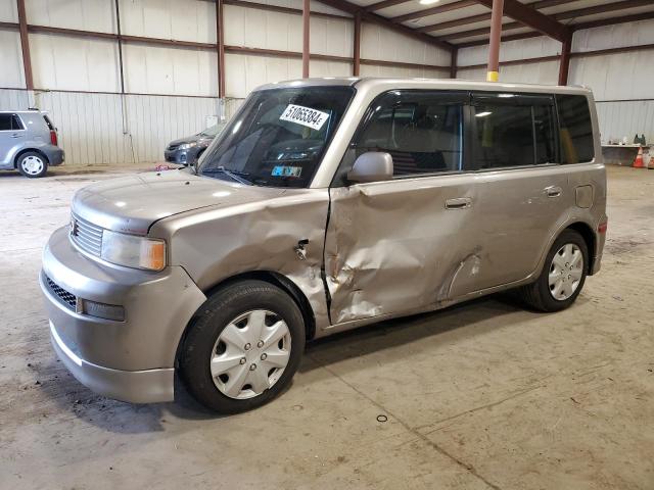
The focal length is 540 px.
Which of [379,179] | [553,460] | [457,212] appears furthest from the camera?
[457,212]

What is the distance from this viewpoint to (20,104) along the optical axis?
623 inches

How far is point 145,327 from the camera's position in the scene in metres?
2.43

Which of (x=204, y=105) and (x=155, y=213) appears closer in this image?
(x=155, y=213)

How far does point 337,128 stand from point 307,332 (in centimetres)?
116

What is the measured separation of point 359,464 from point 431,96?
7.14ft

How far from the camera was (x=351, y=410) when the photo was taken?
2.88 meters

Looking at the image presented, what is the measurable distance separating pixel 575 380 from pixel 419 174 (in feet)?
5.09

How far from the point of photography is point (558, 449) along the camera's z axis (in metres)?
2.57

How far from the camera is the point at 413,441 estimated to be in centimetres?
261

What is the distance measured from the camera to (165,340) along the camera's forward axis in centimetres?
248

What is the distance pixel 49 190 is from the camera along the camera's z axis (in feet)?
35.8

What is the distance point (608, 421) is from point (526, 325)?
4.45 feet

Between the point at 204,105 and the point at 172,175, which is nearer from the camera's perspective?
the point at 172,175

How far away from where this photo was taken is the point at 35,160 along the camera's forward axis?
43.0 feet

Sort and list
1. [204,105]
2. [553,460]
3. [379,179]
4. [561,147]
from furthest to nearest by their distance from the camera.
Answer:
[204,105], [561,147], [379,179], [553,460]

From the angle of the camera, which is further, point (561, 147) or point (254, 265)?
point (561, 147)

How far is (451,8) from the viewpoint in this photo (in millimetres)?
19062

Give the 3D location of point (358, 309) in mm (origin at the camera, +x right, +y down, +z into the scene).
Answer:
(179, 373, 3133)

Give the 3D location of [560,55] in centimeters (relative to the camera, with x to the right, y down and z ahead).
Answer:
(878, -713, 2048)

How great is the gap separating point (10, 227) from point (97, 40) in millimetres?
11376

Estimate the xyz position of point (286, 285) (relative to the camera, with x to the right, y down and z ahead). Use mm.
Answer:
(-213, 213, 2875)

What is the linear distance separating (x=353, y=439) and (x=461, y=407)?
2.23ft
